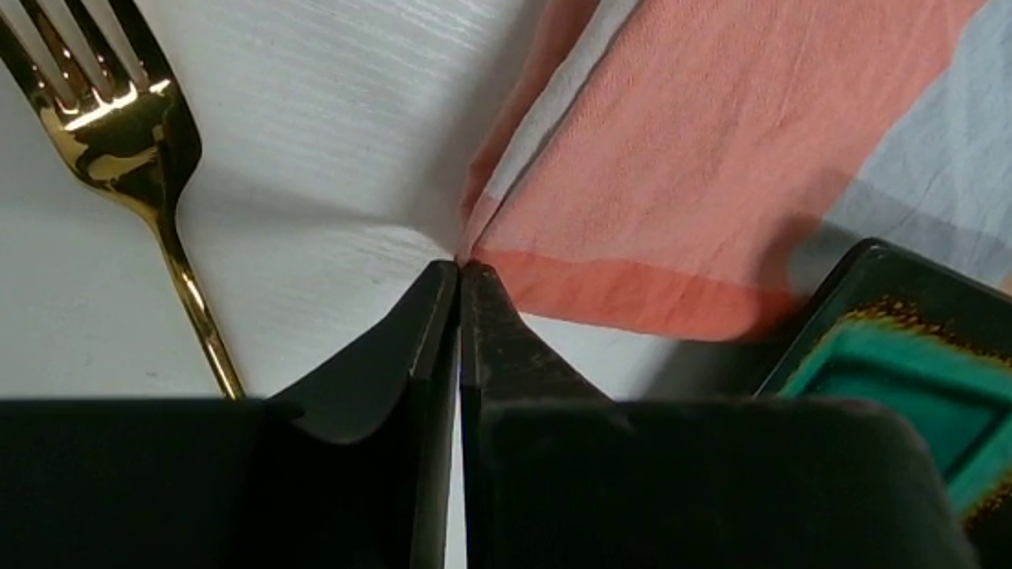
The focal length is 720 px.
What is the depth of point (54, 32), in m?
0.12
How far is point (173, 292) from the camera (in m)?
0.15
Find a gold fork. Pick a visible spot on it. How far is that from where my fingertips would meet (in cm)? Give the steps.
Where the fingertips would meet: pixel (458, 276), depth: about 14.9 cm
Gold fork: pixel (123, 133), depth: about 12.5 cm
Forward = object depth - fingertip depth = 12.5 - 14.9 = -2.4 cm
Right of the fingertips: about -5.8 cm
Down from the fingertips: about -2.8 cm
Straight-line distance = sqrt(forward^2 + right^2 + down^2) = sqrt((-2.4)^2 + (-5.8)^2 + (-2.8)^2) = 6.9 cm
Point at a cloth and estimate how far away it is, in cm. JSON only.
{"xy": [838, 66], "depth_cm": 16.3}
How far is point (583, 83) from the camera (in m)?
0.14
